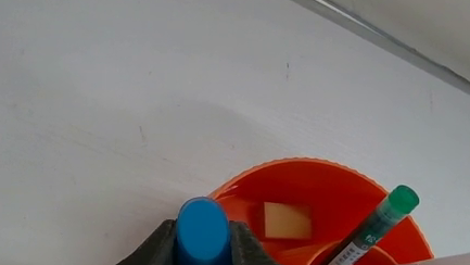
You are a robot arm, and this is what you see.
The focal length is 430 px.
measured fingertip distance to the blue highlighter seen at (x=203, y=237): 2.1cm
